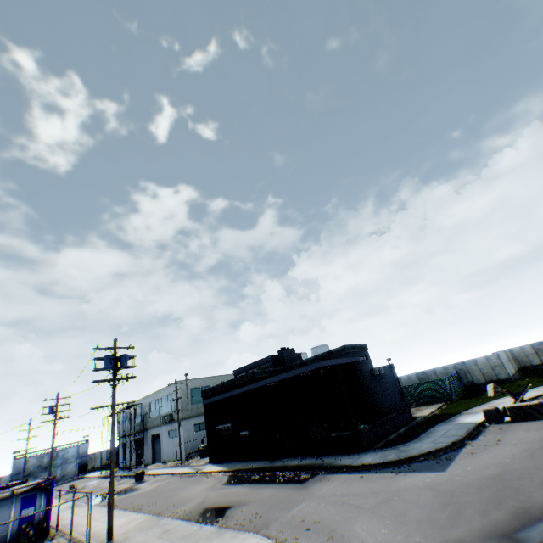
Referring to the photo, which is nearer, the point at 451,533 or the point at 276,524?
the point at 451,533

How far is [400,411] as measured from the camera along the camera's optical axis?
25.0 m

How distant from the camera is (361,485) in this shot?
1258 cm

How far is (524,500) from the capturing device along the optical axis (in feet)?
27.0

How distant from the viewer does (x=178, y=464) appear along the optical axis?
3359 cm

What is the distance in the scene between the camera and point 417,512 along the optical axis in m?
9.02

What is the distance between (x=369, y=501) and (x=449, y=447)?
692cm

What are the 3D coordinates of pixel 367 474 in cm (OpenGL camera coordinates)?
(491, -1036, -1384)

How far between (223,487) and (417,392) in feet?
80.2

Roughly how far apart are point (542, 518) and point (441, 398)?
26.8 metres

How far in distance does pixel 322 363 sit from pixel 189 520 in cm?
1124

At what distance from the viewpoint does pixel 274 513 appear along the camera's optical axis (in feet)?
39.1

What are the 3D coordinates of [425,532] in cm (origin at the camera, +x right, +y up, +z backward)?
(446, -756, -787)

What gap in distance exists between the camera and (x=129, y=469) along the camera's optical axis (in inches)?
1645

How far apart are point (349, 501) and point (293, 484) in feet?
16.6

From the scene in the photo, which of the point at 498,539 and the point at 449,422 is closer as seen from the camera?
the point at 498,539

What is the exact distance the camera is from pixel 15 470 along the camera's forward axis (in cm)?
4816

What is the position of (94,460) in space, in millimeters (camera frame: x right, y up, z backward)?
(-36467, -38916, -55969)

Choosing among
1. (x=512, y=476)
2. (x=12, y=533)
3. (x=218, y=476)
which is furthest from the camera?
(x=218, y=476)

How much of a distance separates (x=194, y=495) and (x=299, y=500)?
9.62m

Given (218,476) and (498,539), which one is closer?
(498,539)

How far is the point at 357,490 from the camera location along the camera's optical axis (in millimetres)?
12117

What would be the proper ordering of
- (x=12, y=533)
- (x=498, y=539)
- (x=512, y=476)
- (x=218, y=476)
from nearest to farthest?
(x=498, y=539) < (x=512, y=476) < (x=12, y=533) < (x=218, y=476)
